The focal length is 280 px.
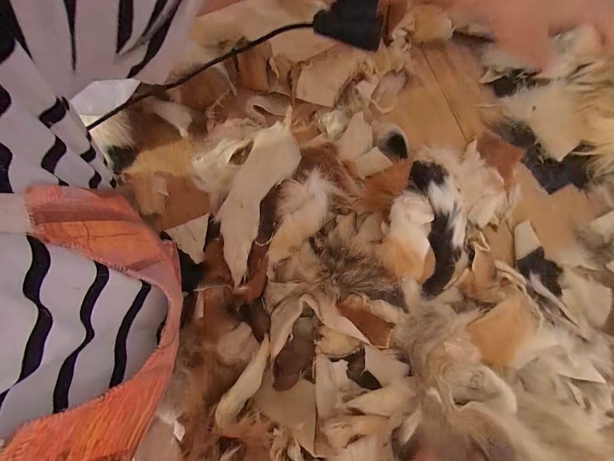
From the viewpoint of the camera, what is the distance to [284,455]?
0.284m

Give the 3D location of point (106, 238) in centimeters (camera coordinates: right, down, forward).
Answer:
(-17.2, 0.7, 23.6)

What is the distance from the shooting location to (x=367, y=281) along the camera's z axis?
304mm

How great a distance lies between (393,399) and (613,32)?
0.617 m

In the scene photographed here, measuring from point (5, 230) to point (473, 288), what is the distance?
41.9cm

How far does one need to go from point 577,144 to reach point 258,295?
21.57 inches

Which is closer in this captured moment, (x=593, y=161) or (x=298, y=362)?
(x=298, y=362)

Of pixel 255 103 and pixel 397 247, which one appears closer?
pixel 397 247

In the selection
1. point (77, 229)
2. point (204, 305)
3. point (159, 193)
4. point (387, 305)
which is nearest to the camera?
point (77, 229)

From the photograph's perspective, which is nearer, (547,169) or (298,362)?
(298,362)

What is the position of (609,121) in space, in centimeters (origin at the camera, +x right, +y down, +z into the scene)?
(45.3, -16.3, 41.3)

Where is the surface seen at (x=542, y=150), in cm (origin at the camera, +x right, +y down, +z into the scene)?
(39.8, -13.5, 46.6)

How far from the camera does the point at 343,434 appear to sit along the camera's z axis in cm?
27.9

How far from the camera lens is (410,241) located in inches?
12.66

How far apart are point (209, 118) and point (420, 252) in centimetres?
38.2

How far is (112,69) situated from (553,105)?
612 millimetres

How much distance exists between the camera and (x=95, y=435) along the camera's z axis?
21.1 cm

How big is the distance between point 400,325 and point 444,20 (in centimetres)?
51.2

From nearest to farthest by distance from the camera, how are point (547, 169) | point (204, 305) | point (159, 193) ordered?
point (204, 305) < point (159, 193) < point (547, 169)

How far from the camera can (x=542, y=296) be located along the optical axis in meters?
0.384

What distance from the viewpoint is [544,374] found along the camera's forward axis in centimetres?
34.1

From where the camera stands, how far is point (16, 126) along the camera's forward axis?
17.3cm

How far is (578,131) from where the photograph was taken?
0.435 m
